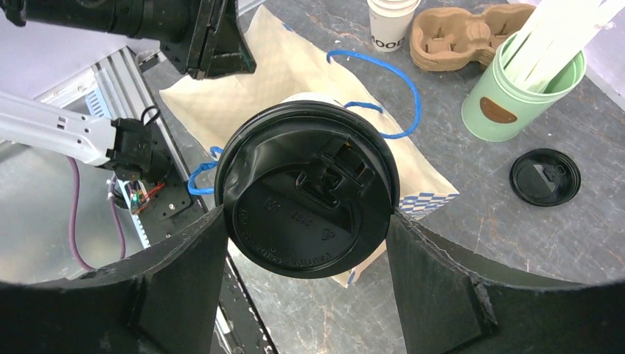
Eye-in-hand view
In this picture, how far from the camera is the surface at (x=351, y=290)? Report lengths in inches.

20.2

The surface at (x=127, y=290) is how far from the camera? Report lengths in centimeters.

6.5

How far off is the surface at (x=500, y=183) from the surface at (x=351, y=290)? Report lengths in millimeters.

305

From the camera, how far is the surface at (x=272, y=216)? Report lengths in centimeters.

14.0

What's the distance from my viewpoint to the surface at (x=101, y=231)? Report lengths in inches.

23.3

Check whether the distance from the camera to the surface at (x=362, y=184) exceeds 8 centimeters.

Yes

